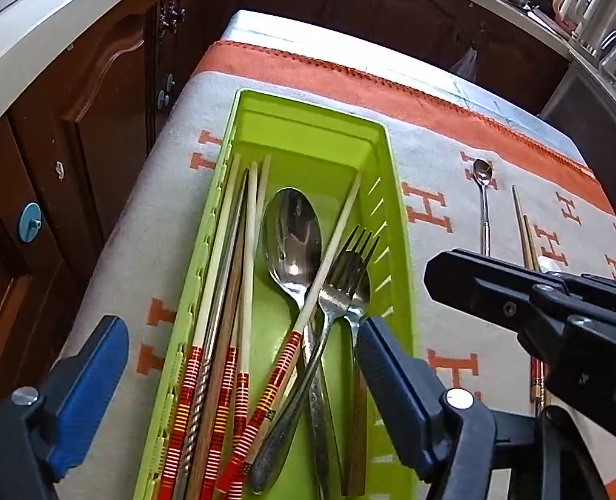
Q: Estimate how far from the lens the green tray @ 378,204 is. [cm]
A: 25.7 cm.
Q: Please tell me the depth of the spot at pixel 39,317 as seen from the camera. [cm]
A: 30.8 cm.
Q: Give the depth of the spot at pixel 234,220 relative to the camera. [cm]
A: 23.6 cm.
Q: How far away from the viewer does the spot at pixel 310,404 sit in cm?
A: 18.9 cm.
